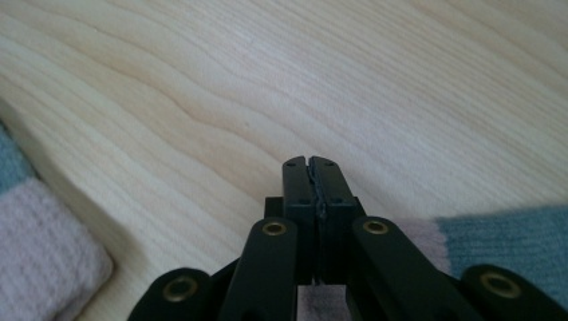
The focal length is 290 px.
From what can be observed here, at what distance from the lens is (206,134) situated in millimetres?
128

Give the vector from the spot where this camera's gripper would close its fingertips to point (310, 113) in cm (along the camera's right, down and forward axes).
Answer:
(0.3, -2.7, 1.7)

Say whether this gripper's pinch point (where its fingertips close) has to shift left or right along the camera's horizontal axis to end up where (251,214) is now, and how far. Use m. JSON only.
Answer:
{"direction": "left", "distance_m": 0.022}

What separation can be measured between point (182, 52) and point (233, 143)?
5.3 cm

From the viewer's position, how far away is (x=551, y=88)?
0.417 ft

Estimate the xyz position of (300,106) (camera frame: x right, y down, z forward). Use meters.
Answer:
(0.008, -0.024, 0.130)

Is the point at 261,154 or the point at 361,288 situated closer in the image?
the point at 361,288

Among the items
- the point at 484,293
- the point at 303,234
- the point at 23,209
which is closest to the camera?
the point at 484,293

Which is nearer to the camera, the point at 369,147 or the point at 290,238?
the point at 290,238

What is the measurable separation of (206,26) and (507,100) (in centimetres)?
14.2

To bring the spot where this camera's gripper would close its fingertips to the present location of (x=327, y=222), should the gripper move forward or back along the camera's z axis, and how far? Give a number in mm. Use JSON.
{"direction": "back", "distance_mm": 38}

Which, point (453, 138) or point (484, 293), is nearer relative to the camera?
point (484, 293)

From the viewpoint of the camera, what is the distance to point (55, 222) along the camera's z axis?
10.6 centimetres

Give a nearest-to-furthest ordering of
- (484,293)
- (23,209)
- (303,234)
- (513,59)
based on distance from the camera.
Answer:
(484,293) < (303,234) < (23,209) < (513,59)

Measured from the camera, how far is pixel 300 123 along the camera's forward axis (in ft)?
0.42

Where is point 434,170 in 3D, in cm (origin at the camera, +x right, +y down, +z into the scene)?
(6.3, 0.4, 12.1)

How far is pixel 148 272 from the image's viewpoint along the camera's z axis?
0.379 ft

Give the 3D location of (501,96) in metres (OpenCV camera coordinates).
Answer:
(0.096, -0.028, 0.127)

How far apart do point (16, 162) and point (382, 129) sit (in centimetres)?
15.1

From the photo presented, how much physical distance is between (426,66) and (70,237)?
0.16 meters

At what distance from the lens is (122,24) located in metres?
0.14

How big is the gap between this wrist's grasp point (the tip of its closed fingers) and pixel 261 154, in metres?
0.02

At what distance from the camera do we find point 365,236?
0.07 meters

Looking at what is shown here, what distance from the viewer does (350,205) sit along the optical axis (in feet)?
0.24

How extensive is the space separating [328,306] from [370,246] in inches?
1.51

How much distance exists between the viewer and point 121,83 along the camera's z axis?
0.14 metres
